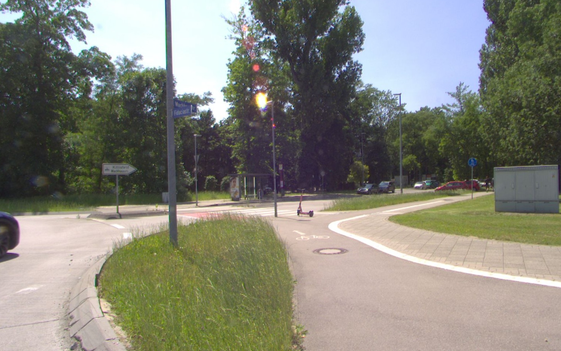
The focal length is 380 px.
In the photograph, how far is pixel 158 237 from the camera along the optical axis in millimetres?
9618

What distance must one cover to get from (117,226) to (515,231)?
12.7 meters

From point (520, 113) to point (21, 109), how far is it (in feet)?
122

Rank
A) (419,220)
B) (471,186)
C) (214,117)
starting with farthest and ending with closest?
(214,117) > (471,186) > (419,220)

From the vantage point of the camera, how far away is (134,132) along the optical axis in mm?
34368

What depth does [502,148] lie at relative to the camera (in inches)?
1410

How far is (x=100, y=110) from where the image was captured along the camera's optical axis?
3907cm

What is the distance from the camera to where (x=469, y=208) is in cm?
1777

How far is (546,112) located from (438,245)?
17742 millimetres

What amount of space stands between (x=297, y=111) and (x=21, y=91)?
34.3 m

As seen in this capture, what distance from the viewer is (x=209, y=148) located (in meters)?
55.8

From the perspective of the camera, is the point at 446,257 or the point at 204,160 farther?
the point at 204,160

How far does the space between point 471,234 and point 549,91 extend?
16.0m

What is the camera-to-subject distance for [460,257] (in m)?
6.93

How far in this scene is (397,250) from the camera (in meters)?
7.82

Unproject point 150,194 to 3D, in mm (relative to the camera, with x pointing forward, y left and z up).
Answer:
(32571, 11045, -1544)

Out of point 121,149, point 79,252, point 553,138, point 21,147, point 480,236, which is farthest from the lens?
point 121,149

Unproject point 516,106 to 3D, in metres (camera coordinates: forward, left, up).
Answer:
(23.30, -14.58, 4.08)

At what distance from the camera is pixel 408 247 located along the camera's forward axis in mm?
8223

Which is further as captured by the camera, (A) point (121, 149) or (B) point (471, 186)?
(B) point (471, 186)

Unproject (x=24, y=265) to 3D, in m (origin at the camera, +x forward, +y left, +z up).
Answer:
(7.11, 4.72, -1.60)

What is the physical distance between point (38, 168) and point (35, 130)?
116 inches

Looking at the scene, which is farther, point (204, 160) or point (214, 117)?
point (204, 160)
